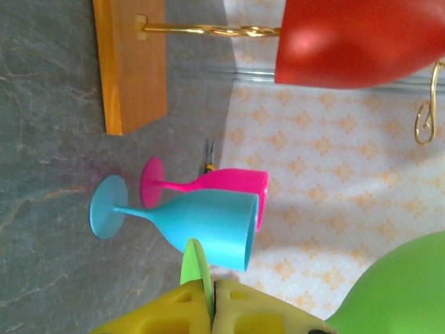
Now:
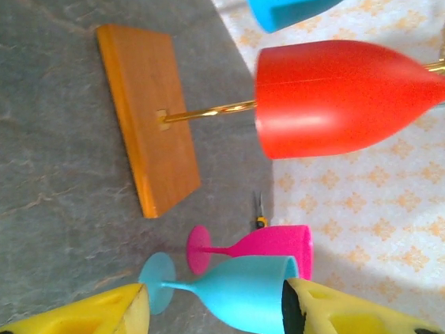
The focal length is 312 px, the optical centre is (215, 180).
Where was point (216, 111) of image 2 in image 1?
[201, 29]
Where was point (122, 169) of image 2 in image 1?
[90, 71]
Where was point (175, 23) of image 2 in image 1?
out of view
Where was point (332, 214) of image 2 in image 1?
[275, 174]
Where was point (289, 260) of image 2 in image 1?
[256, 199]
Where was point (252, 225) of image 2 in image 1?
[200, 172]
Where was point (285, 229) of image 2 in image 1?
[248, 172]
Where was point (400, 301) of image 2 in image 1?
[319, 258]
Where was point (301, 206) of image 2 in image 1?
[248, 162]
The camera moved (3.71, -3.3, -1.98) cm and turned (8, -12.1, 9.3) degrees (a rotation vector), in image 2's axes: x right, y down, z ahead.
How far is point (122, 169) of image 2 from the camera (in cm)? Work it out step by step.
Same point in image 1: (90, 71)
Lens distortion: small
With the camera's turn undone = (90, 71) rotated by (-8, 12.1, -9.3) degrees = (153, 137)
Parallax in y = 137 - 169 = -32 px
Pixels from centre = 137 - 180 = -43 px
Depth = (focal length · move down - pixels from centre · move ahead) / parallax = (312 · (-3.3) - (-43) · (-1.98)) / (-32) = (-1029.6 - 85.14) / (-32) = -1114.74 / (-32) = 34.8 cm
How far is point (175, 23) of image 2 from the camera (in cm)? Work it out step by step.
Same point in image 1: out of view, so can't triangulate
Estimated depth ≈ 46.6 cm
